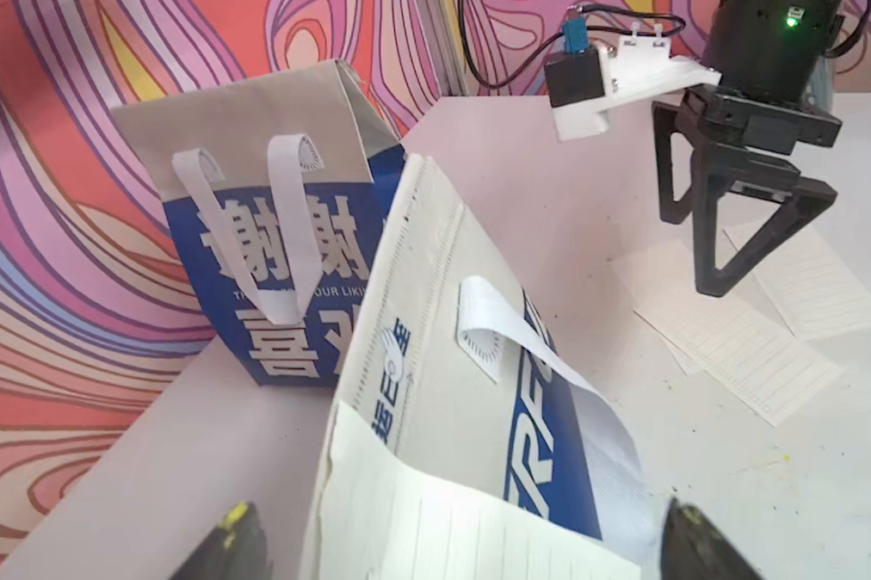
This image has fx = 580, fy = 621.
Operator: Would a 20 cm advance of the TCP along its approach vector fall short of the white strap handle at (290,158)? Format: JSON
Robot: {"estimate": true}
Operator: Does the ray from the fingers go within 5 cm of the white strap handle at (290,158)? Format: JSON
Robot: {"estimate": false}
